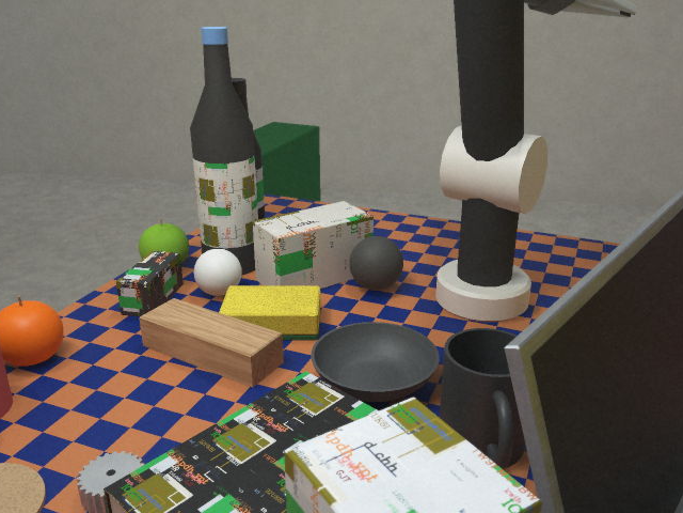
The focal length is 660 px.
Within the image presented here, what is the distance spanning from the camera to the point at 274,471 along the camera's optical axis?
48.3cm

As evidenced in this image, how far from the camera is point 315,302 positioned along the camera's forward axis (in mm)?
723

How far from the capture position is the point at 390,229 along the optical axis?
3.308 feet

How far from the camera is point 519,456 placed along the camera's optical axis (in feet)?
1.767

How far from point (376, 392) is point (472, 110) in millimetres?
296

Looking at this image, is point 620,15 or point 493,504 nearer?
point 493,504

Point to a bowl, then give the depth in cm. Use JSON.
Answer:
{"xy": [375, 360], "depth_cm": 66.9}

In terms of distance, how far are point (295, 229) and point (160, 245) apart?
182 millimetres

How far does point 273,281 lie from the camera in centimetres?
80.3

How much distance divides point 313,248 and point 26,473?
15.36 inches

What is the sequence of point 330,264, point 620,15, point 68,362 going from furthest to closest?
point 620,15, point 330,264, point 68,362

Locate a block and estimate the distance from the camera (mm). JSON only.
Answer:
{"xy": [212, 341], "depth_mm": 642}

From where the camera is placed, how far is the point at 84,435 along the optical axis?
1.878 ft

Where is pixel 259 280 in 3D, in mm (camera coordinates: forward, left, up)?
(838, 103, -30)

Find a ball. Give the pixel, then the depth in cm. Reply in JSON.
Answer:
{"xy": [376, 263], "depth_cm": 78.1}

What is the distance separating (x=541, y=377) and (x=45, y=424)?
1.479 feet

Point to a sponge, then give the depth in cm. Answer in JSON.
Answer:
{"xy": [276, 309], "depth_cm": 71.0}

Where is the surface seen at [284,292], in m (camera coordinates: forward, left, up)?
(0.747, 0.064, -0.040)

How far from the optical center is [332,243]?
0.810m

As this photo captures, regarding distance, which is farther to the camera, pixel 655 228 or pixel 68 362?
pixel 68 362

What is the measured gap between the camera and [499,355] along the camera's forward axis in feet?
1.845
